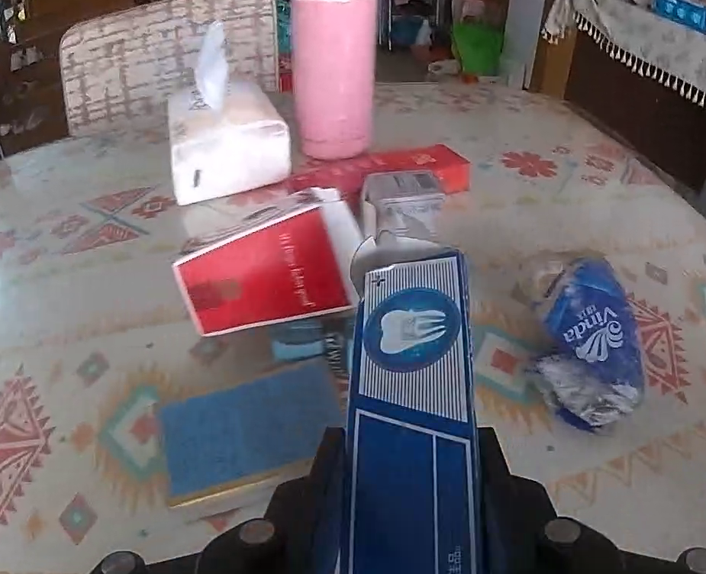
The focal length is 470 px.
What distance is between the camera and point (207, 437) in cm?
18.6

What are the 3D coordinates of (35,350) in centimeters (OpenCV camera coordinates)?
(-20.6, 3.6, 24.9)

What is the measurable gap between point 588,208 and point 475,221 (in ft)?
0.355

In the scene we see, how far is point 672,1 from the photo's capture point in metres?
0.921

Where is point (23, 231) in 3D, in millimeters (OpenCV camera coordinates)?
(-307, -56, 354)

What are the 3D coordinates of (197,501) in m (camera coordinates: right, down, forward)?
(-0.065, 0.084, 0.167)

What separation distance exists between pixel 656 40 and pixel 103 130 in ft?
4.500

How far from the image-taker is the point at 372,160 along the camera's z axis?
1.168 ft

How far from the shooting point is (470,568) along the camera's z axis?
76mm

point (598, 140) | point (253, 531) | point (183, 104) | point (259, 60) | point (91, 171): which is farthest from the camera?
point (259, 60)

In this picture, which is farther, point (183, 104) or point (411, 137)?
point (411, 137)

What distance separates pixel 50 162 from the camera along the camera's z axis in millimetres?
461

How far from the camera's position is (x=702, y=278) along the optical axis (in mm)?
288

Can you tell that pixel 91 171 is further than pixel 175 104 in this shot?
Yes

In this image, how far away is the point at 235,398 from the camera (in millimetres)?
201

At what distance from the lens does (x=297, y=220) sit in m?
0.210

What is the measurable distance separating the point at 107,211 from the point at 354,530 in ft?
1.208

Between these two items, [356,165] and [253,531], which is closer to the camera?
[253,531]

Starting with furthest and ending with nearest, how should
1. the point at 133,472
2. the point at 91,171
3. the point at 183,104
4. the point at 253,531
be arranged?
the point at 91,171 → the point at 183,104 → the point at 133,472 → the point at 253,531

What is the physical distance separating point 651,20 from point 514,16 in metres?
1.807

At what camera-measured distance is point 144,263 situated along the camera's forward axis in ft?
1.008

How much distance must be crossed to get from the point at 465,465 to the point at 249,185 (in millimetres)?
314

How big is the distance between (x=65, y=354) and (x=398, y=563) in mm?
249
